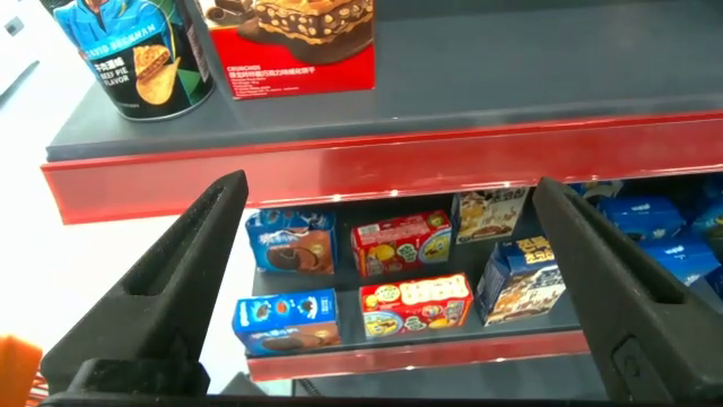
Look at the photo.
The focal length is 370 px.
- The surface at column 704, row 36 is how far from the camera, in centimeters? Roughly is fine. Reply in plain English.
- I'd say 28 cm.
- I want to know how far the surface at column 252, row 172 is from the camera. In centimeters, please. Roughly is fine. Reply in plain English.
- Roughly 22 cm from the viewpoint.
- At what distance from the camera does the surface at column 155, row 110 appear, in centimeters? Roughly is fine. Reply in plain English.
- That's 23 cm.
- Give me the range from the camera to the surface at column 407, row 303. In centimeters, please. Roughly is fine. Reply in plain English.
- Maybe 46 cm.
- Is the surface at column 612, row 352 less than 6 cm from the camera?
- no
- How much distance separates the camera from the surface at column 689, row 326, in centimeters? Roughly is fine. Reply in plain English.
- 7 cm.
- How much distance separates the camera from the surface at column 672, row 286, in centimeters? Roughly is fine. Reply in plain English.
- 8 cm, roughly.
